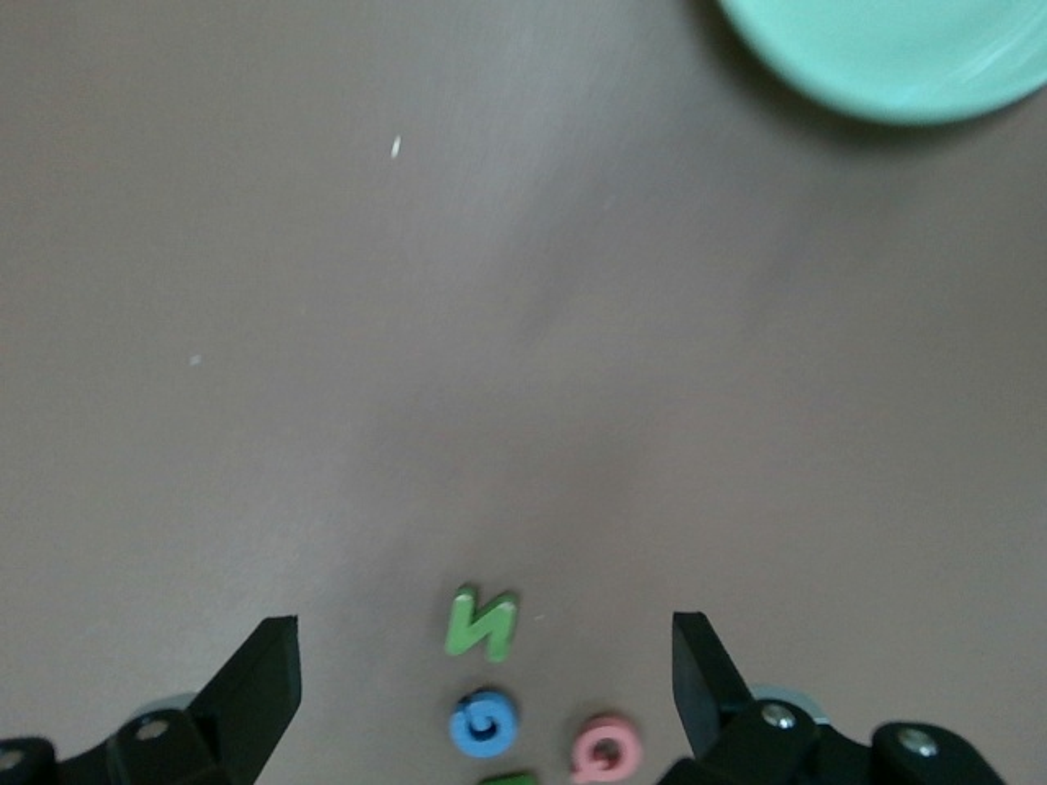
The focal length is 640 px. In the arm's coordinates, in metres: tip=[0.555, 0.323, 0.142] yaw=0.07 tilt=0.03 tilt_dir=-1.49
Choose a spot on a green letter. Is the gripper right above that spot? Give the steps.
Green letter: pixel (496, 622)
Spot straight below the gripper: (501, 475)
Error right in the image ≈ -0.004 m
Error up in the image ≈ -0.074 m
Image right, in the arm's axes = (cos(yaw), sin(yaw)) = (cos(0.07), sin(0.07)) = (0.998, 0.070)
Image up, in the arm's axes = (-sin(yaw), cos(yaw)) = (-0.070, 0.998)
Move = error right · image right + error up · image up = -0.004 · (0.998, 0.070) + (-0.074) · (-0.070, 0.998) = (0.001, -0.074) m
Target = tip + move = (0.555, 0.323) + (0.001, -0.074) = (0.556, 0.249) m
Distance to move = √(0.001² + (-0.074)²) = 0.074 m
Lined up (within 0.02 m)? 0.074 ≥ 0.02, so no
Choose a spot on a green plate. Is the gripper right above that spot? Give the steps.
Green plate: pixel (892, 61)
Spot straight below the gripper: (501, 475)
Error right in the image ≈ 0.172 m
Error up in the image ≈ 0.184 m
Image right, in the arm's axes = (cos(yaw), sin(yaw)) = (cos(0.07), sin(0.07)) = (0.998, 0.070)
Image up, in the arm's axes = (-sin(yaw), cos(yaw)) = (-0.070, 0.998)
Move = error right · image right + error up · image up = 0.172 · (0.998, 0.070) + 0.184 · (-0.070, 0.998) = (0.159, 0.196) m
Target = tip + move = (0.555, 0.323) + (0.159, 0.196) = (0.714, 0.519) m
Distance to move = √(0.159² + 0.196²) = 0.252 m
Lined up (within 0.02 m)? 0.252 ≥ 0.02, so no
